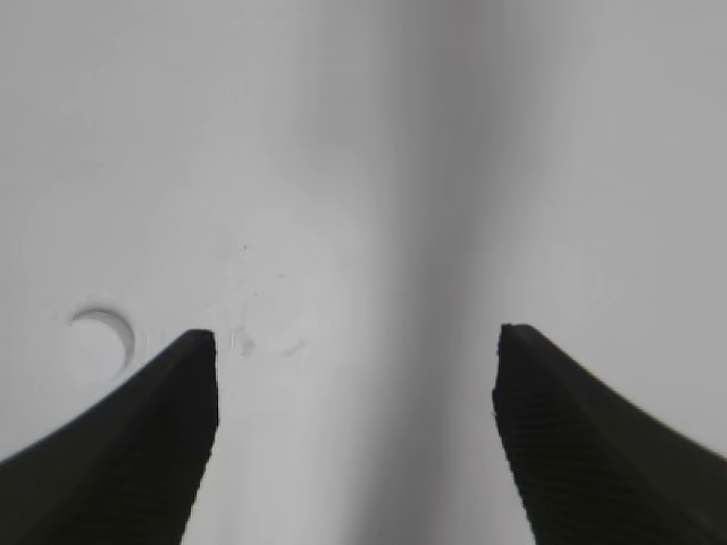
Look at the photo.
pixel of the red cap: Not in view.
